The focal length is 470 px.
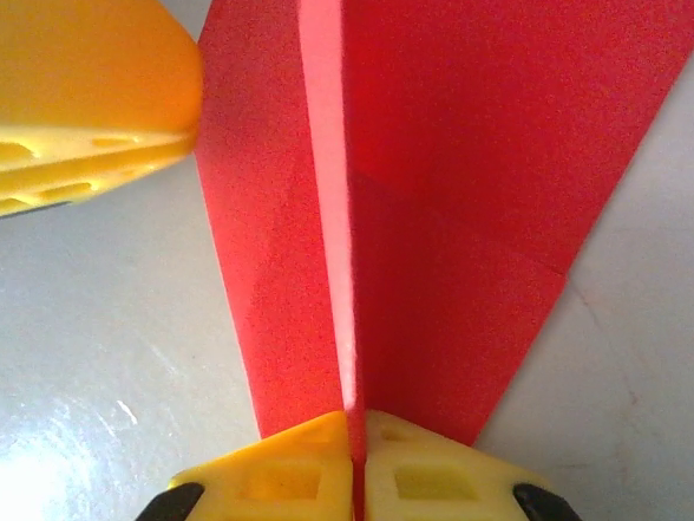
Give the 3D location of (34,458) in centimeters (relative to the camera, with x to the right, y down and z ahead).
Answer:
(-10.1, 6.4, 14.9)

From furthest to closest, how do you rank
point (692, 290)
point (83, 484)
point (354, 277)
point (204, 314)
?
point (83, 484) → point (204, 314) → point (354, 277) → point (692, 290)

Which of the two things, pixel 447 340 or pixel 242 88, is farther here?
pixel 242 88

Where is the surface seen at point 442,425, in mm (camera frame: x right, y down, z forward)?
(18, 31, 86)

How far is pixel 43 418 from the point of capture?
0.147m

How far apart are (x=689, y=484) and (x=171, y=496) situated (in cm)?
7.7

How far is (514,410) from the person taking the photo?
0.082m

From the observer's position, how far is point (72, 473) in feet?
0.459

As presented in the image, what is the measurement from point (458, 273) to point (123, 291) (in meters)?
0.094

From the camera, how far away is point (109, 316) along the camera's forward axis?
132mm

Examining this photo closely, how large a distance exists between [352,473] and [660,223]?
6.1 cm

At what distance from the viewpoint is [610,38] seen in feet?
0.240

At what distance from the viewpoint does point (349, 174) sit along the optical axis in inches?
3.56

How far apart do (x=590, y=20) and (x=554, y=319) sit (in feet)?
0.162

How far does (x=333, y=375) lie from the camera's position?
9.8cm

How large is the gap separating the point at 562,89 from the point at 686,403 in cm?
5.4

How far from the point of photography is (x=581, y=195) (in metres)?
0.076

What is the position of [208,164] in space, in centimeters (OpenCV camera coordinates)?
(-3.3, -2.3, 11.3)

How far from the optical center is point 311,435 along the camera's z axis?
0.260ft

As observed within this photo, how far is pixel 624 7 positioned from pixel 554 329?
0.053 meters

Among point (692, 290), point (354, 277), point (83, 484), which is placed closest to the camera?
point (692, 290)

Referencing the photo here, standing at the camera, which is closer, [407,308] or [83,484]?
[407,308]

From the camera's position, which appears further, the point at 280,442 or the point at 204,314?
the point at 204,314
